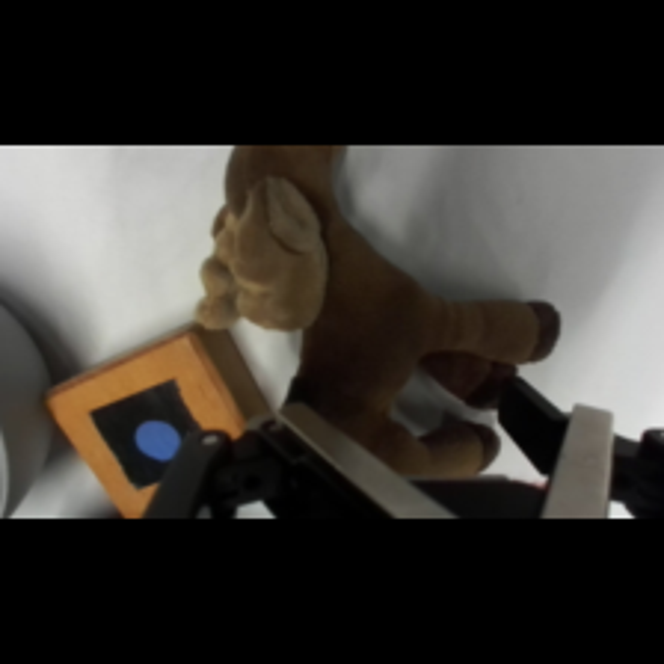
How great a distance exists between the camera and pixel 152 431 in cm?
17.8

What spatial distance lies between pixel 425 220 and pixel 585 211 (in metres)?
0.080

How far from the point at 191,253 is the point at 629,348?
0.797 ft

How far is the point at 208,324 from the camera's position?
0.171 meters

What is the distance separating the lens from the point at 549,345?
17.3cm

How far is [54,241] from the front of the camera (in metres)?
0.190

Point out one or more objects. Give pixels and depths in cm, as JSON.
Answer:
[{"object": "deer", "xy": [348, 303], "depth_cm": 14.6}]

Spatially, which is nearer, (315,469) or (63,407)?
(315,469)

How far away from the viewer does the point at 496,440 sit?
192 millimetres

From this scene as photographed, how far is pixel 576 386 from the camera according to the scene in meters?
0.202

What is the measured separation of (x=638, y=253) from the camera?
0.603ft

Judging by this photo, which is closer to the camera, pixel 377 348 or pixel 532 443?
pixel 532 443

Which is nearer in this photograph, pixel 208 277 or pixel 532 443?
pixel 532 443

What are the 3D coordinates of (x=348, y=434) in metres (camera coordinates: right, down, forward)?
(0.006, 0.041, 0.151)

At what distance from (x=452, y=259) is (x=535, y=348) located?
0.196 feet

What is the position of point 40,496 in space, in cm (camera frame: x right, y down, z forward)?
(-18.9, 10.3, 23.1)

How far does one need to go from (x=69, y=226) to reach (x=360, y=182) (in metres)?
0.153

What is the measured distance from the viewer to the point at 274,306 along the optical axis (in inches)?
5.69
